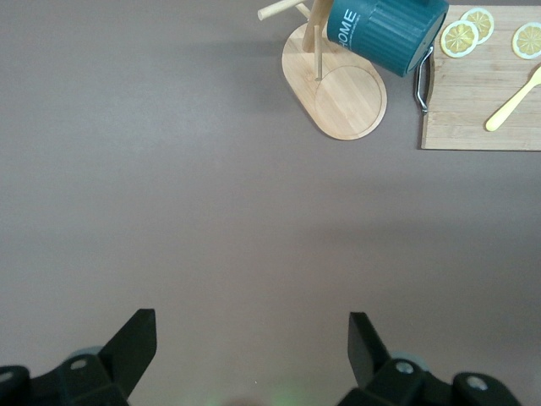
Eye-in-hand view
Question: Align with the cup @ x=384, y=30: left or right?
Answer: right

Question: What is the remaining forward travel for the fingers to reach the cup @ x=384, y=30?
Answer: approx. 6.9 inches

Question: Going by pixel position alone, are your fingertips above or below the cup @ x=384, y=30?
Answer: below

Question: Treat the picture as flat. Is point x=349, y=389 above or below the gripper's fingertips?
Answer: below

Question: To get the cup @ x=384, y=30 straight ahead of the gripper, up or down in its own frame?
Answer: up

